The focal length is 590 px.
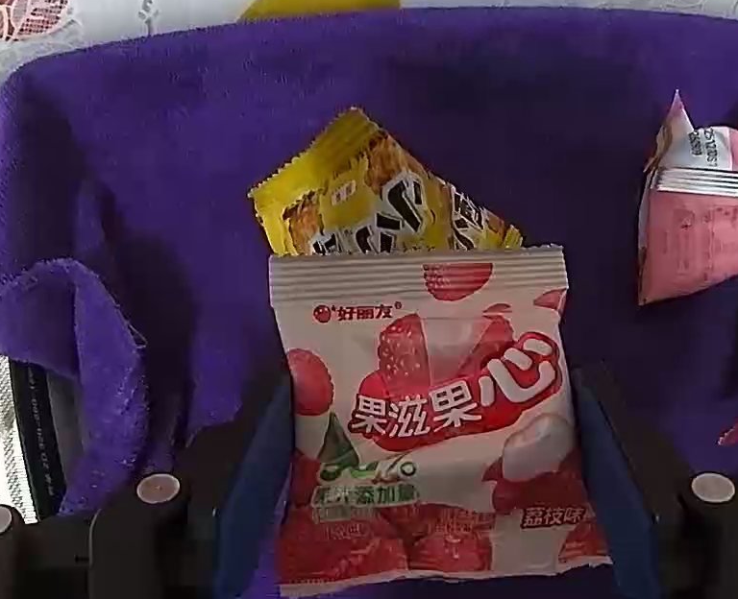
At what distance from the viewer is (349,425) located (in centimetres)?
11.2

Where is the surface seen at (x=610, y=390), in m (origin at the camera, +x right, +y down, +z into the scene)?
(0.045, 0.018, 0.103)

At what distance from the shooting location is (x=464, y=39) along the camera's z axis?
0.621 ft

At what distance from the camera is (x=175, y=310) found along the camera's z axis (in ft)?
0.56

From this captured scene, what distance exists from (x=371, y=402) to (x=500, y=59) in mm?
144

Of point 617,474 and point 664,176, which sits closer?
point 617,474

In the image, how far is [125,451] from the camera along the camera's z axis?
0.465 ft

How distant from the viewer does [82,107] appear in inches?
6.40

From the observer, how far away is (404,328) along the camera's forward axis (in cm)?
11.6

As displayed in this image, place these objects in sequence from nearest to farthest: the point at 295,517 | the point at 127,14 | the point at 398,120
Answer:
1. the point at 295,517
2. the point at 127,14
3. the point at 398,120

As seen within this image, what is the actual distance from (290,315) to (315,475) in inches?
1.26

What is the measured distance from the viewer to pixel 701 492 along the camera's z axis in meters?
0.07

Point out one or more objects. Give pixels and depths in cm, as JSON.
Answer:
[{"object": "lychee candy packet", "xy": [433, 421], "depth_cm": 11.1}]

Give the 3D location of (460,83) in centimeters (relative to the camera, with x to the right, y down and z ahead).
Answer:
(3.2, -7.7, 19.9)

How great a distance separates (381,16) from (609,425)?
146 mm

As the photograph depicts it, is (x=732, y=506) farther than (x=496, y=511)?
No

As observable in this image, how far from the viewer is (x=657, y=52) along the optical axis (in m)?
0.21

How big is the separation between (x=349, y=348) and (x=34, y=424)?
90 mm
